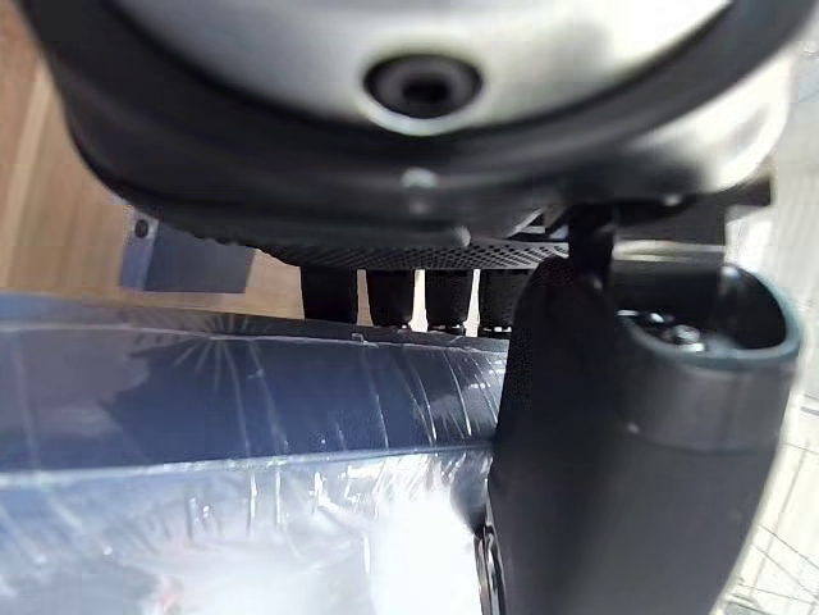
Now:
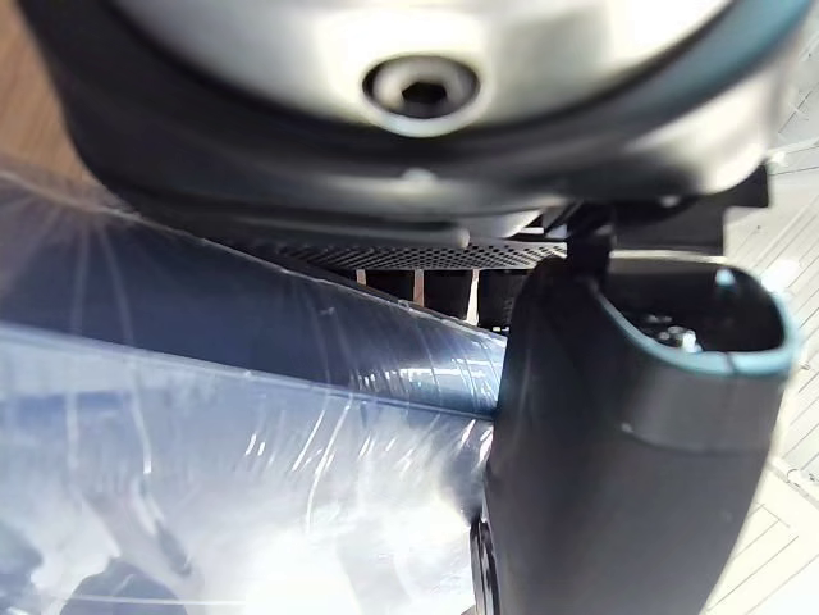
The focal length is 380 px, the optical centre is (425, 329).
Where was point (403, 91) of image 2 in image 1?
moved
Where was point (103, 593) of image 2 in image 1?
out of view
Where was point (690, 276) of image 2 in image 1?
on the gripper
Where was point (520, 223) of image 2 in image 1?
on the gripper
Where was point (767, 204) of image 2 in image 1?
on the gripper
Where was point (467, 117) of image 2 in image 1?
moved
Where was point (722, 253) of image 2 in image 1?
on the gripper
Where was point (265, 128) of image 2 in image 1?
on the gripper
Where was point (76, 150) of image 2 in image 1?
on the gripper
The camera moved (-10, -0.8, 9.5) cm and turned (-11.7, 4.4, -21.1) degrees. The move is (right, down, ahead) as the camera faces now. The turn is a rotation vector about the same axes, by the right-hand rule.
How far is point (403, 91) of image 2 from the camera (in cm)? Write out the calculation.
Same point in image 1: it moved, so can't triangulate
Depth ≈ 4.1 cm
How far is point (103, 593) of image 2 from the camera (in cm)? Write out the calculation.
Same point in image 1: out of view, so can't triangulate
Depth ≈ 7.0 cm
